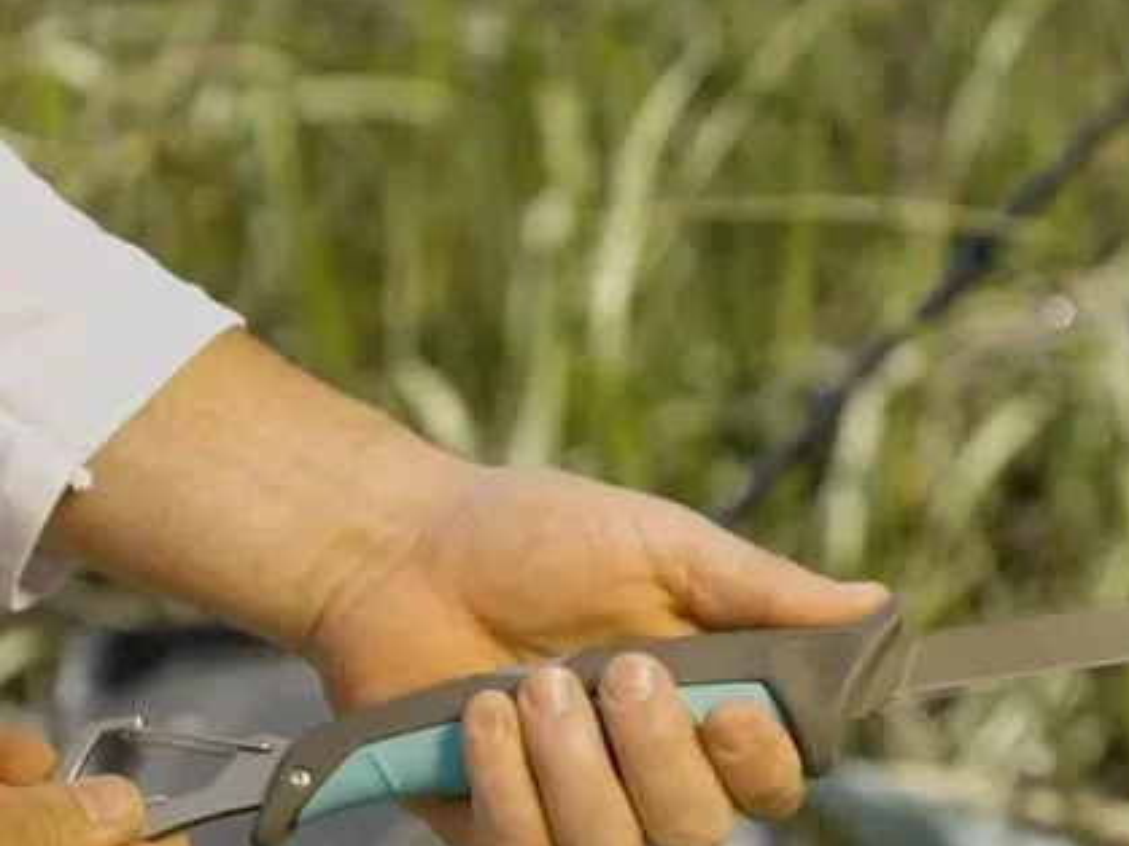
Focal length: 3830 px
Q1. Tell me how far into the scene the surface at 658,98 sits, measured from the camera.
A1. 129.8 cm

Q2. How far would I have to move to get from the knife handle at 701,680 to the knife at 780,688 in a straight line?
A2. 1.9 cm

Q3. How far do you reckon the teal handle inlay at 445,758 is from the metal clip at 192,804?
A3. 6.3 cm

Q4. In this picture, how far from the camera is the knife at 780,688?
A4. 91.2 cm

